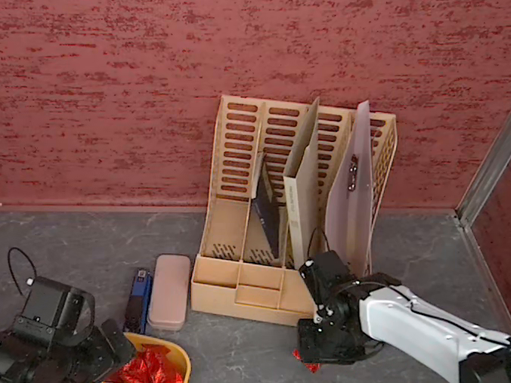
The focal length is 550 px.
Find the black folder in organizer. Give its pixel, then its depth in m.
(268, 207), 1.040 m
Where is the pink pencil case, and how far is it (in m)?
(171, 284), 1.080 m
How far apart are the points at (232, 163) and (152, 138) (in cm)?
18.3
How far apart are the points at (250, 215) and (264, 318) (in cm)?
20.4
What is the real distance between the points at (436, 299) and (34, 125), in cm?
88.1
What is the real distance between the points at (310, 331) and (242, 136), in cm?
44.7
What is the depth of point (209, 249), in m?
1.159
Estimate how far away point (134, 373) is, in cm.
90.0
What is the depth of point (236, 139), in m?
1.123
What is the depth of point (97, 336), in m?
0.725
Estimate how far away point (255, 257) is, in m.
1.150
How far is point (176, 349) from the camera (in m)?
0.943
